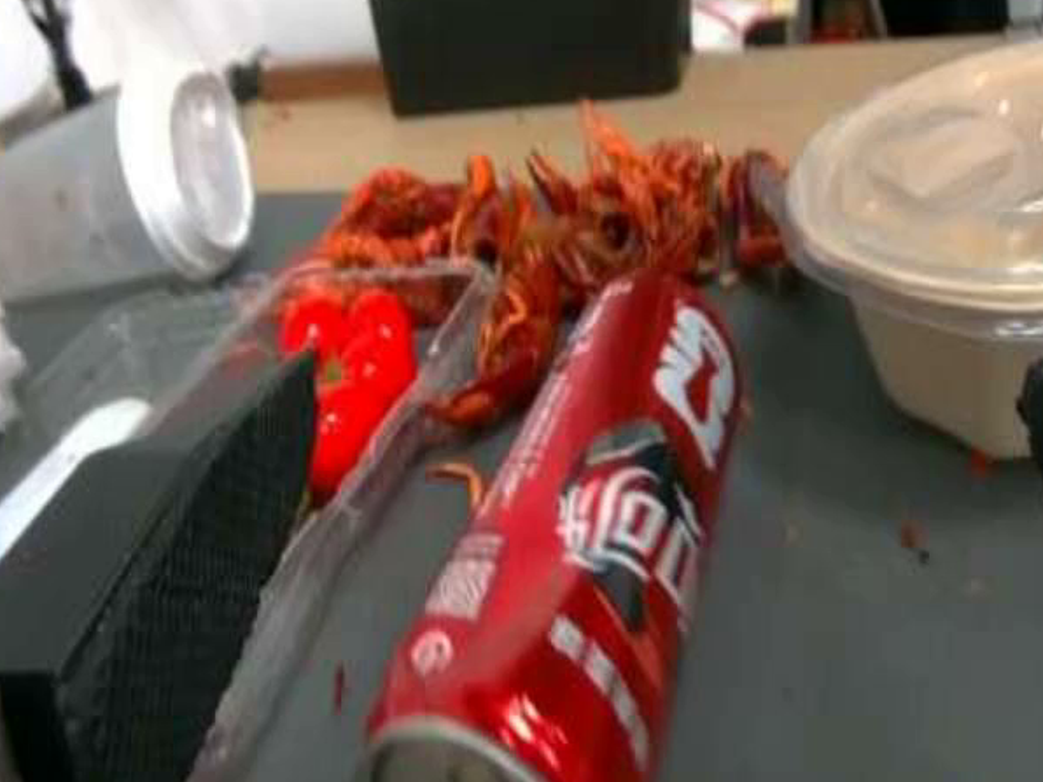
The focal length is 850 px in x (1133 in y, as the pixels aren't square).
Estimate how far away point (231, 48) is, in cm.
81.3
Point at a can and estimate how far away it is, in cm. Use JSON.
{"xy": [567, 602], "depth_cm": 17.0}
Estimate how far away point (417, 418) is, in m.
0.294
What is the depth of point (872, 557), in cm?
24.2
